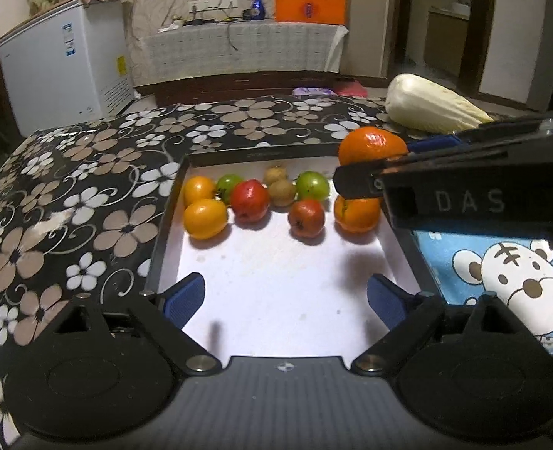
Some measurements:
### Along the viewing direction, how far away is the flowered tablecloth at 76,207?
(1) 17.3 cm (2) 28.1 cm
(2)

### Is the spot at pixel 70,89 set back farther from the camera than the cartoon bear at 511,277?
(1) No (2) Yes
(2)

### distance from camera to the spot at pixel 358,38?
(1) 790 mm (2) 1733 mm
(2)

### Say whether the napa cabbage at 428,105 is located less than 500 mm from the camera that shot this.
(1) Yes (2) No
(1)

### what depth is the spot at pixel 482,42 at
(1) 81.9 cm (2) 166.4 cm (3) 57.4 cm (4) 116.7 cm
(2)

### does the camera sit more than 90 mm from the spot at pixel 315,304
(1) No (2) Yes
(2)

